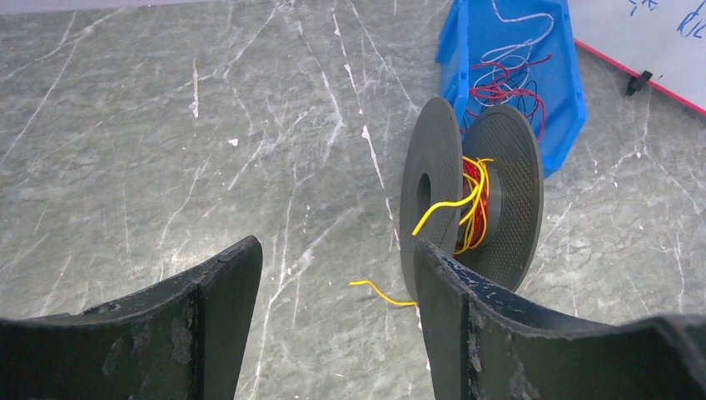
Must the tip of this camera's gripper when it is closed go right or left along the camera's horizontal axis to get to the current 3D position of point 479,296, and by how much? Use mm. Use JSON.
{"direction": "right", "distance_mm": 37}

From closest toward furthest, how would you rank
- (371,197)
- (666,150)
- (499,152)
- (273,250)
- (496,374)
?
(496,374) < (499,152) < (273,250) < (371,197) < (666,150)

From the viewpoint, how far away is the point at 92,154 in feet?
1.475

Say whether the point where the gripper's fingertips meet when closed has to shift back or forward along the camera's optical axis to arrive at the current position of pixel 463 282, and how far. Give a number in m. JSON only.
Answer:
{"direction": "back", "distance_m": 0.054}

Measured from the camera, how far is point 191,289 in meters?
0.089

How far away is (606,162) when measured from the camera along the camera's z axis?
527 mm

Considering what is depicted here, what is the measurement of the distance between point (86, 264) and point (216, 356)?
0.396m

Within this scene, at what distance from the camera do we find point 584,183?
0.508 metres

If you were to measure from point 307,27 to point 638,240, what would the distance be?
0.573 metres

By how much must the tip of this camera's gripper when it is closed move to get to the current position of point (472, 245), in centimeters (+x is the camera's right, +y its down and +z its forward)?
(12.1, 2.4, 19.3)

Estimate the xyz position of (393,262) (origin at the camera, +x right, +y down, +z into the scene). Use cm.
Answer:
(5.0, 7.2, 43.5)

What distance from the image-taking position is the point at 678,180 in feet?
1.732

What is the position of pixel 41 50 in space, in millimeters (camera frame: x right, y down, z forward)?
(-440, -215, 504)

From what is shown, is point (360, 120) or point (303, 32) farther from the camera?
point (303, 32)

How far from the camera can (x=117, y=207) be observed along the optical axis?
42.7cm

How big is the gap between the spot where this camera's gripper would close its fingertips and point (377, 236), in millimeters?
300

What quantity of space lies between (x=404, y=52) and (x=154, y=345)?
58.1 centimetres

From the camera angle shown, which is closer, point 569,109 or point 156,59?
point 569,109

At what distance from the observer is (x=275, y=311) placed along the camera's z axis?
39.9 centimetres

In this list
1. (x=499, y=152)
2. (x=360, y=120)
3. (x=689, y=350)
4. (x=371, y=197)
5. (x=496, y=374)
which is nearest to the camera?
(x=689, y=350)

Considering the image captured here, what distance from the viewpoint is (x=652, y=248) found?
478 millimetres

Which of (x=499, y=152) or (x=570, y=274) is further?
(x=570, y=274)

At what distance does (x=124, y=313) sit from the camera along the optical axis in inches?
2.78

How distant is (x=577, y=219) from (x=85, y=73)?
27.85 inches

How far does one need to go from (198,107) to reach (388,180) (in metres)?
0.279

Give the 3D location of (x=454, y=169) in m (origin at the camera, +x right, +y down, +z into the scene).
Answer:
(0.077, -0.025, 0.271)

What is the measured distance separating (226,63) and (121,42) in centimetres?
15.8
